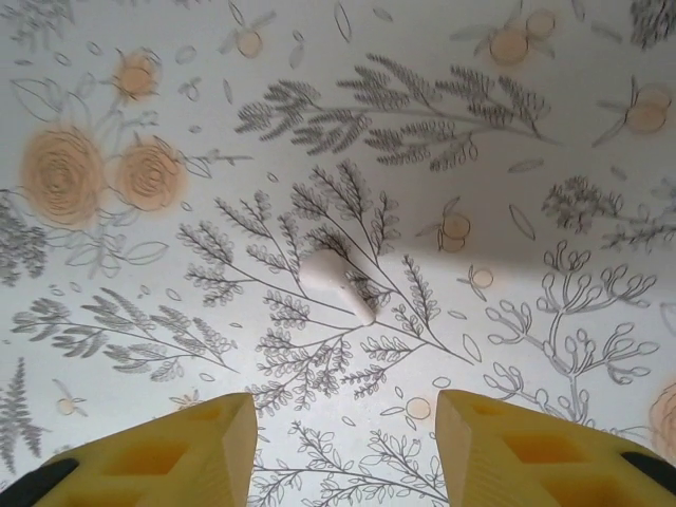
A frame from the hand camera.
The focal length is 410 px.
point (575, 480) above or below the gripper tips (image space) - below
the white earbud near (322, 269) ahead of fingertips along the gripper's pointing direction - 6.8 cm
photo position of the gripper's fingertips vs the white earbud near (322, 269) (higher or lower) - lower
